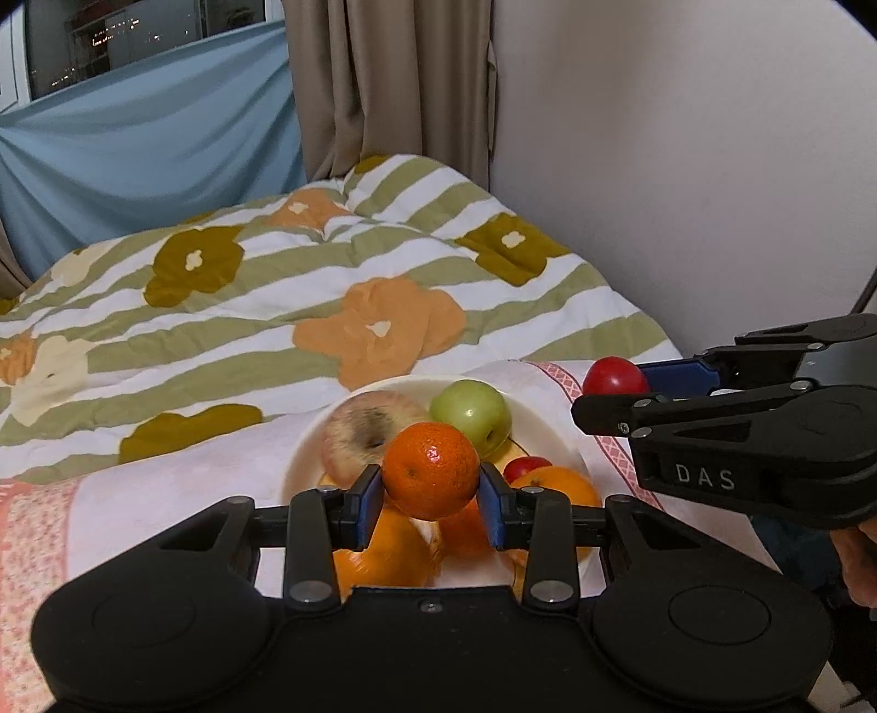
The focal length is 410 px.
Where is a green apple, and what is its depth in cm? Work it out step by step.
Location: (473, 407)
Edge pixels: (445, 388), (506, 438)
Size in pixels = sqrt((506 - 445)**2 + (438 - 388)**2) = 79 px
Physical size ~ 5.3 cm
Depth = focal length * physical size / size in pixels = 410 * 5.3 / 79 = 27.5 cm
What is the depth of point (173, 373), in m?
0.59
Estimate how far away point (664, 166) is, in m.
0.69
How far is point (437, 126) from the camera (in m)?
1.16
